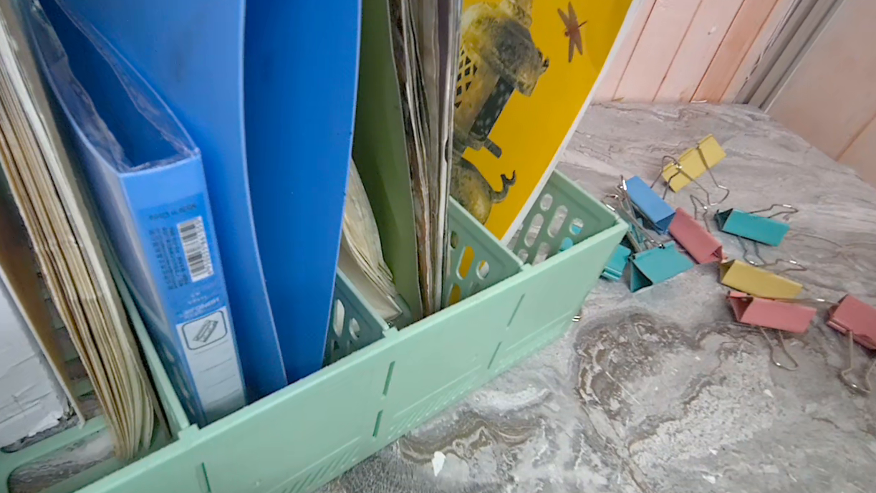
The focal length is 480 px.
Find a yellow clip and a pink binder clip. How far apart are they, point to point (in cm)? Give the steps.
Yellow clip: pixel (743, 276), depth: about 37.1 cm
Pink binder clip: pixel (691, 235), depth: about 40.7 cm
Offset in the image plane: about 3.8 cm
Depth offset = 40.7 - 37.1 = 3.6 cm
Total distance = sqrt(offset in the image plane^2 + depth offset^2) = sqrt(3.8^2 + 3.6^2) = 5.2 cm
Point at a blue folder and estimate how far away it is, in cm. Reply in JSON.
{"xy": [290, 50], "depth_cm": 12.8}
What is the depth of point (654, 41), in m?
0.60
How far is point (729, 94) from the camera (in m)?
0.69
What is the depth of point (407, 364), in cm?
20.4
